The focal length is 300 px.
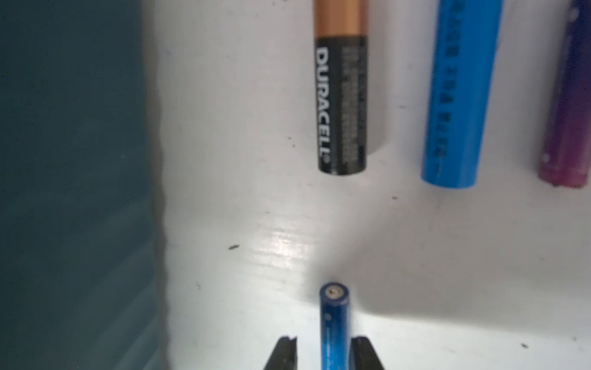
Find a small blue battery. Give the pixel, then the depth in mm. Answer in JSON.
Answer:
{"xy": [333, 343], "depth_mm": 92}

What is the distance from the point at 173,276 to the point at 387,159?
0.09 m

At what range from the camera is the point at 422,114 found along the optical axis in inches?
3.17

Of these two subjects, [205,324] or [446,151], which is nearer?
[446,151]

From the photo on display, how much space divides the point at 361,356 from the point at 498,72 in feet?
0.26

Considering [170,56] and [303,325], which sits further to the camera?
[303,325]

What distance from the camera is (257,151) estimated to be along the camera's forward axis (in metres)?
0.10

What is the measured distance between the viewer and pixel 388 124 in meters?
0.08

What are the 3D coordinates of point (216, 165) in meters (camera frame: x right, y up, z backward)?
(-0.026, 0.006, -0.100)

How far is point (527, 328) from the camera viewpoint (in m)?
0.09

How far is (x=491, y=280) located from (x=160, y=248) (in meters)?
0.12

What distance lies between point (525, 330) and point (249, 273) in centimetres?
9.6

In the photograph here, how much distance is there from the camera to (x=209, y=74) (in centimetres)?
9.1

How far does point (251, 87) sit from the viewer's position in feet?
0.29

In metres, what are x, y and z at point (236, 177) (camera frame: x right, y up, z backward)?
(-0.019, 0.002, -0.100)

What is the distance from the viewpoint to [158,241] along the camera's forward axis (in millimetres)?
116

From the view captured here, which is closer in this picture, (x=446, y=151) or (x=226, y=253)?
(x=446, y=151)

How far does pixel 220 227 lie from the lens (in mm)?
108
